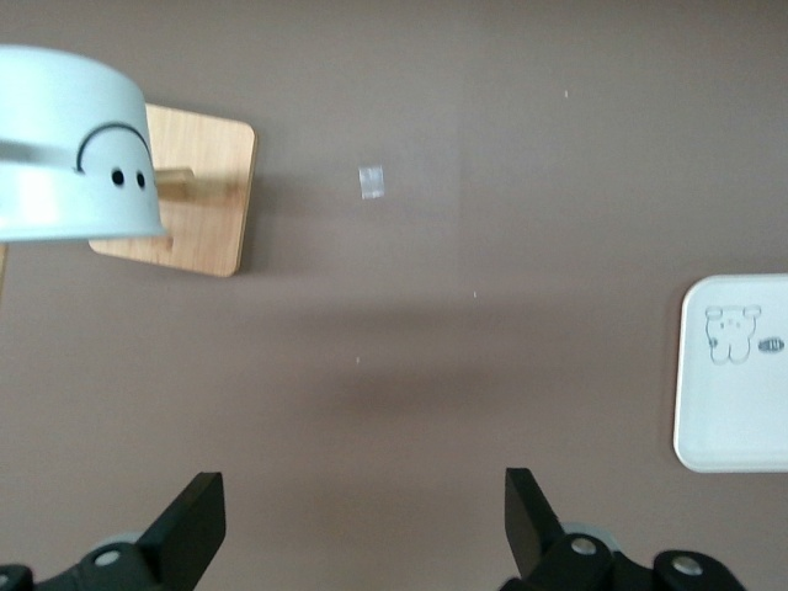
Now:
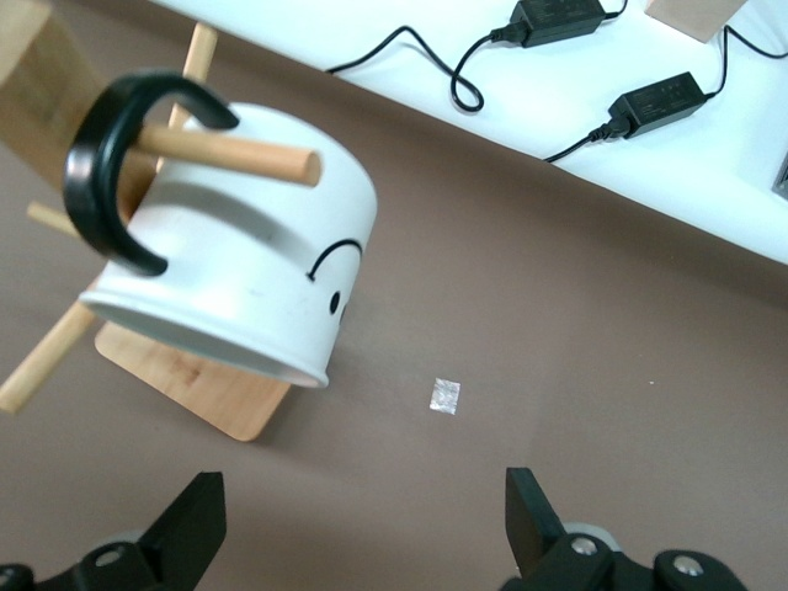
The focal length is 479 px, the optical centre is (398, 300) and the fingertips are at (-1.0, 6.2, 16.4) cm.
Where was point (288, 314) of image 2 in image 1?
[76, 202]
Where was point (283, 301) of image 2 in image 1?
[68, 195]
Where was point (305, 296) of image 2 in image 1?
[82, 185]
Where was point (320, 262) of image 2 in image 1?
[82, 156]
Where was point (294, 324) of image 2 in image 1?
[86, 206]
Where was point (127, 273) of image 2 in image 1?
out of view
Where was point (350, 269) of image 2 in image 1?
[119, 147]
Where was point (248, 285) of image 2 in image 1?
[35, 195]
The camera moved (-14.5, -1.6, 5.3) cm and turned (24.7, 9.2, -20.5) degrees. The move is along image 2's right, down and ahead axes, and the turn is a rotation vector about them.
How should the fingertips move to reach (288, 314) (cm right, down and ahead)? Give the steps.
Match in image 1: (76, 202)
Lens distortion: small
With the camera's turn undone = (76, 202) rotated by (-24.7, -9.2, 20.5) degrees = (-5, 277)
Parallax in x = -5 - 288 = -293 px
Pixels from centre = -5 - 398 = -403 px
Depth = (focal length × move right - pixels from centre × move ahead) / parallax = (479 × (-14.5) - (-403) × 5.3) / (-293) = (-6945.5 - (-2135.9)) / (-293) = -4809.6 / (-293) = 16.4 cm
Right of the camera = (x - centre x) × depth / focal length = (288 - 398) × 16.4 / 479 = -3.8 cm
Down from the camera = (y - centre y) × depth / focal length = (314 - 300) × 16.4 / 479 = 0.5 cm
From the fingertips = (right, down, depth) - fingertips = (-3.8, 0.5, 16.4) - (-1.0, 6.2, 16.4) = (-2.8, -5.7, 0.0) cm
Between the fingers? no
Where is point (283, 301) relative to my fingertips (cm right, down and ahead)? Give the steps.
Match in image 1: (68, 195)
Lens distortion: small
With the camera's turn undone = (68, 195) rotated by (-24.7, -9.2, 20.5) degrees = (-8, 268)
Parallax in x = -8 - 283 = -291 px
Pixels from centre = -8 - 398 = -406 px
Depth = (focal length × move right - pixels from centre × move ahead) / parallax = (479 × (-14.5) - (-406) × 5.3) / (-291) = (-6945.5 - (-2151.8)) / (-291) = -4793.7 / (-291) = 16.5 cm
Right of the camera = (x - centre x) × depth / focal length = (283 - 398) × 16.5 / 479 = -4.0 cm
Down from the camera = (y - centre y) × depth / focal length = (301 - 300) × 16.5 / 479 = 0.0 cm
From the fingertips = (right, down, depth) - fingertips = (-4.0, 0.0, 16.5) - (-1.0, 6.2, 16.4) = (-3.0, -6.2, 0.1) cm
Between the fingers? no
